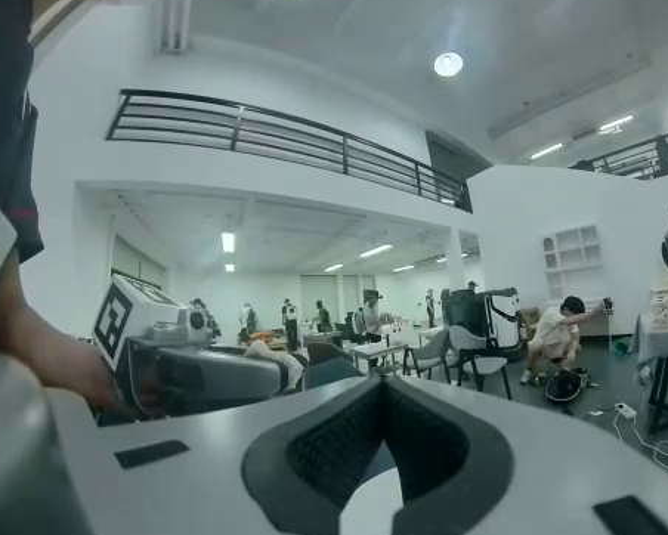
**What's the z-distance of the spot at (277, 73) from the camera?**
Maybe 3.64m.

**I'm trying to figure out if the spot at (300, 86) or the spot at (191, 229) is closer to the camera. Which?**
Looks like the spot at (300, 86).

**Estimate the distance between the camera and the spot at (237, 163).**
Somewhere near 2.90m.

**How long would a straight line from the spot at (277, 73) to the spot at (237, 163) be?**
Roughly 2.51m.

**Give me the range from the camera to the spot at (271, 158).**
The camera is 3.05m from the spot at (271, 158).

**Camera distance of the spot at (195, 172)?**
The depth is 2.73m.

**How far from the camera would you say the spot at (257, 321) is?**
Maybe 7.23m.

